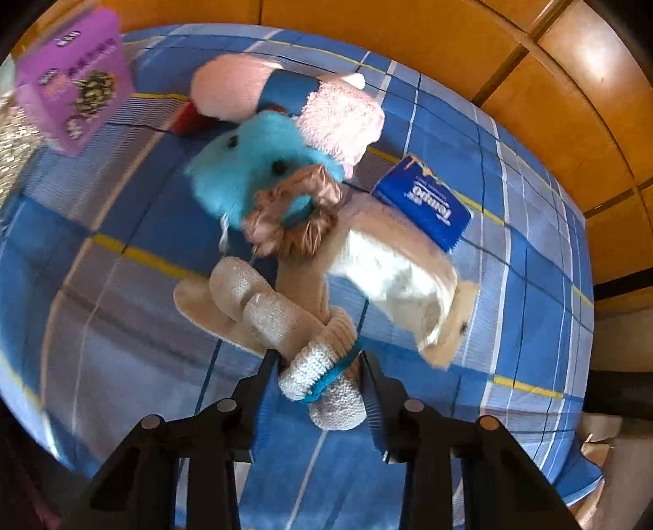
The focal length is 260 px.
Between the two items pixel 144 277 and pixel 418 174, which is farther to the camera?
pixel 418 174

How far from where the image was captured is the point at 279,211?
0.123 meters

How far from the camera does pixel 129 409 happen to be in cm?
11.0

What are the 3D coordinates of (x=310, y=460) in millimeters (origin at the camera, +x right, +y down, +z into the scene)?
(-9, 122, 127)

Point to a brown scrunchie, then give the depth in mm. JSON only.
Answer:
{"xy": [295, 221], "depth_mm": 148}

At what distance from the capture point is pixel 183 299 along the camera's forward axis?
126mm

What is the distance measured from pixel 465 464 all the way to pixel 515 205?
0.975ft

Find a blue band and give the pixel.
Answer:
(332, 378)

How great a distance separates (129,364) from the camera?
12.0 cm

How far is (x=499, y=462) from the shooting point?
0.044m

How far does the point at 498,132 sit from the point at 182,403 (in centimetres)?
48.8

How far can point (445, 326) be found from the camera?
14.8 centimetres

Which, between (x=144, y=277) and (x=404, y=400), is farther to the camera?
(x=144, y=277)

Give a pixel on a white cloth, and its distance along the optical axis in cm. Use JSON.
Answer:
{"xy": [392, 274], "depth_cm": 15.1}

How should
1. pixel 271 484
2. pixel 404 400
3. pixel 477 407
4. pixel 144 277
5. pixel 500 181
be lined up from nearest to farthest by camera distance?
pixel 404 400 < pixel 271 484 < pixel 144 277 < pixel 477 407 < pixel 500 181

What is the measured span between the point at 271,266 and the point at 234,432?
0.366ft

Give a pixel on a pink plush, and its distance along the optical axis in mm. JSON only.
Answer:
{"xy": [342, 119], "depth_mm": 133}

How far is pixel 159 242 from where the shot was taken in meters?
0.150

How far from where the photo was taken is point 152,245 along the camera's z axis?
148 mm

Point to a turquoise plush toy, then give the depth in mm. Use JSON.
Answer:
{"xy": [249, 166], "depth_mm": 123}

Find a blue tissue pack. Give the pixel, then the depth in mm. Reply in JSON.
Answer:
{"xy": [426, 203], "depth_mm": 176}

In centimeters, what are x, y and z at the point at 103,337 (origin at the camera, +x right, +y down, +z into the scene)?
(-14.9, 4.4, 11.9)

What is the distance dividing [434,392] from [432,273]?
0.091 metres
